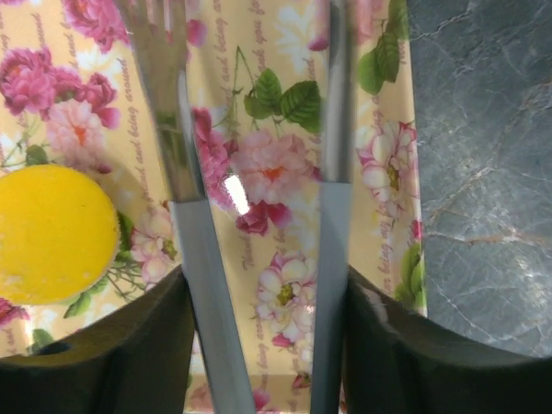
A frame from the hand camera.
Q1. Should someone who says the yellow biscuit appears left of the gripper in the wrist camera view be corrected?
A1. no

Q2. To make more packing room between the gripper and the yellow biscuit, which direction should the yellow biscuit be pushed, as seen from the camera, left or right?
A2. left

